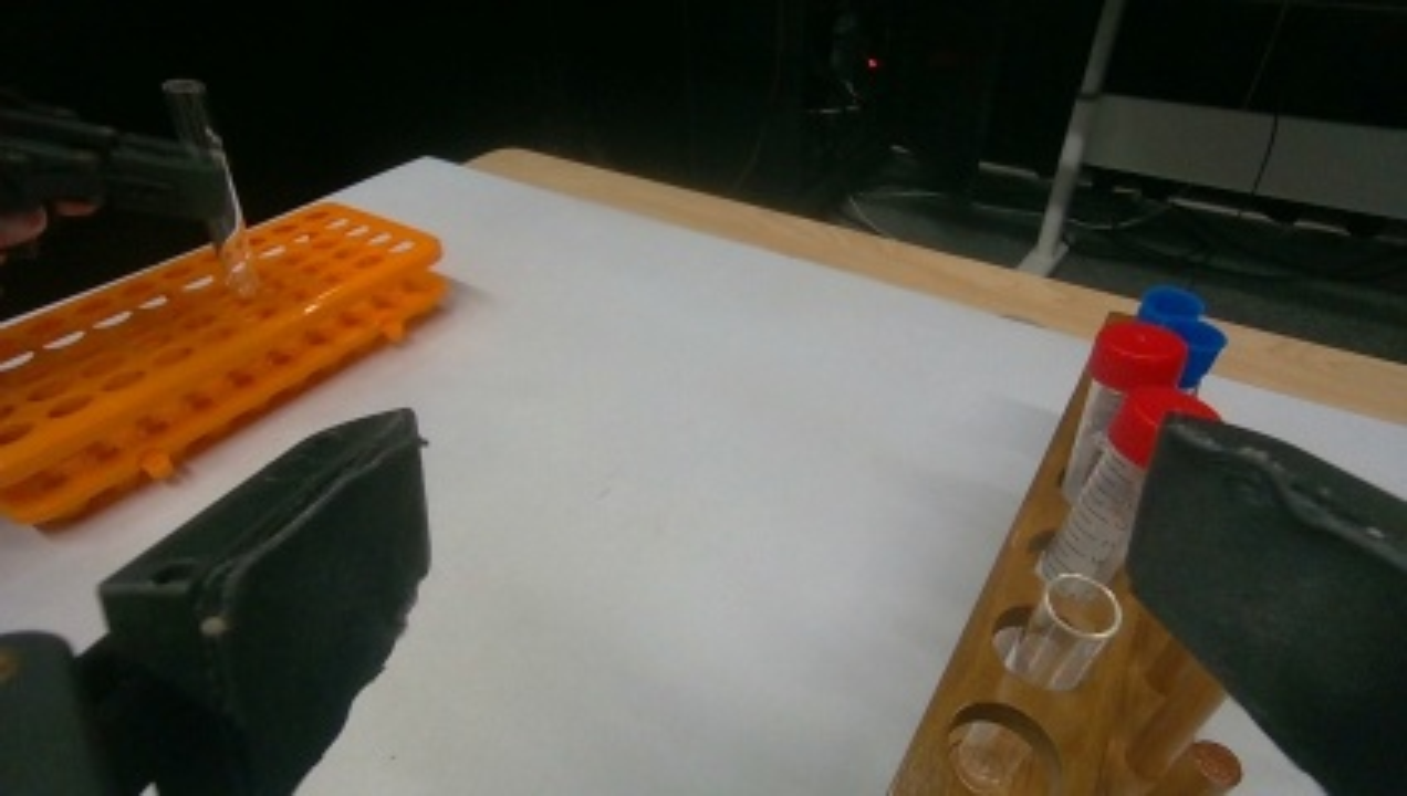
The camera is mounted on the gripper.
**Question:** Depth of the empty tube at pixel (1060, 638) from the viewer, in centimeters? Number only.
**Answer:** 14.8

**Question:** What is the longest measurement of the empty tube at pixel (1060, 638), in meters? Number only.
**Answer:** 0.028

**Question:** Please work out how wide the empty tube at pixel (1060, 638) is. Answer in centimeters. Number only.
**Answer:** 1.6

